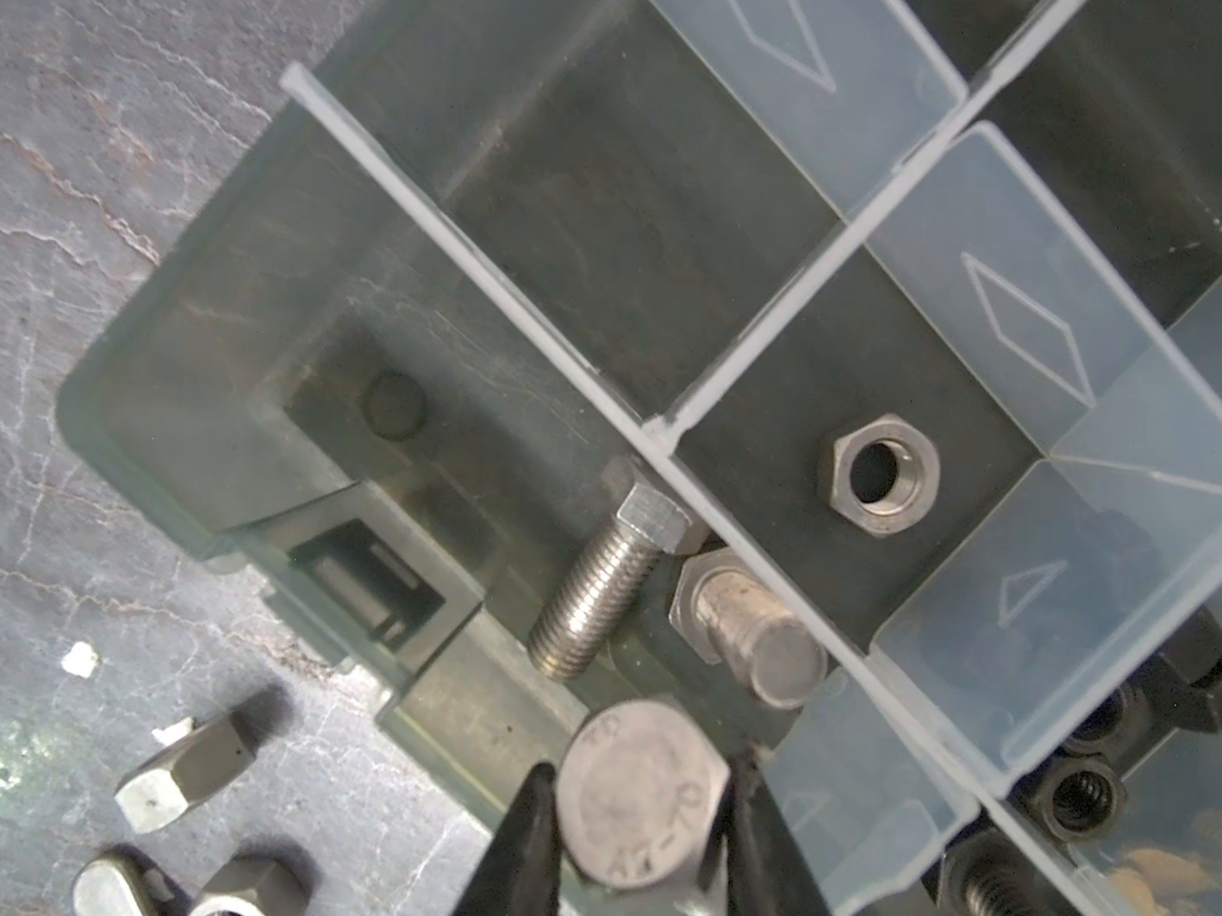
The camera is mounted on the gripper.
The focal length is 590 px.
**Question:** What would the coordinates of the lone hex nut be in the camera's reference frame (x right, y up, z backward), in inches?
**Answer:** [2.3, -0.2, -5.5]

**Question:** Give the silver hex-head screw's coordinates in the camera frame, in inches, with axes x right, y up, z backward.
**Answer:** [0.0, -1.8, -3.1]

